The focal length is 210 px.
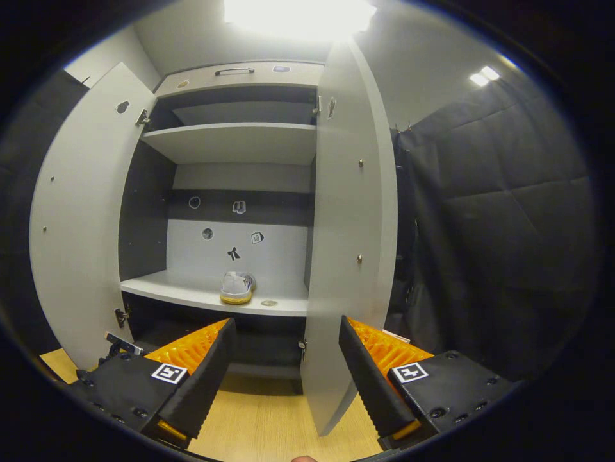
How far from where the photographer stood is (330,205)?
28.4 cm

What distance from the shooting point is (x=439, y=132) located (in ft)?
2.445

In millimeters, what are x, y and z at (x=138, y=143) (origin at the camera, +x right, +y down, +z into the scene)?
(-427, -265, 345)

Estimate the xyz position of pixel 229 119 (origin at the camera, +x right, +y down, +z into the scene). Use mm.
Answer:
(-250, -430, 563)

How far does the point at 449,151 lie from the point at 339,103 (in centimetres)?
79.9

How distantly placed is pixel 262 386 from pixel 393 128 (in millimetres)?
1509

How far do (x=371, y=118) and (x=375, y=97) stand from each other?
34 mm

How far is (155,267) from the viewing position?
1.692ft

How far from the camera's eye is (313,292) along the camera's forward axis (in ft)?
1.139

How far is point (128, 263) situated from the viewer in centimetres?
37.4

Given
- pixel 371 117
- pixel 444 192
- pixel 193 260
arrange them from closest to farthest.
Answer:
pixel 371 117
pixel 193 260
pixel 444 192

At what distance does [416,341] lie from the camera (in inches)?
31.89

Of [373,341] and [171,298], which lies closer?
[373,341]

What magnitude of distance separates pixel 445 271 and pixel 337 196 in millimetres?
805

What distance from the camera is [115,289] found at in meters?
0.299

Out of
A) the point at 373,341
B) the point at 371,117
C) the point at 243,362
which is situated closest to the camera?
the point at 373,341

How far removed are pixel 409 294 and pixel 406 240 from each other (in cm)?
32.7

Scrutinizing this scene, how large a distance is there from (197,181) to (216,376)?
69.5cm

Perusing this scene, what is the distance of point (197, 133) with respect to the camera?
0.407 meters

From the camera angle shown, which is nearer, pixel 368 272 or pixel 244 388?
pixel 368 272

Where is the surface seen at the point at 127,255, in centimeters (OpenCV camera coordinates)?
(-45.6, 6.9, 37.2)

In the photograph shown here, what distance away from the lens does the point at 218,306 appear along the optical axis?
0.362 metres

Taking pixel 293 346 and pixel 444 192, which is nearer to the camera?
pixel 293 346
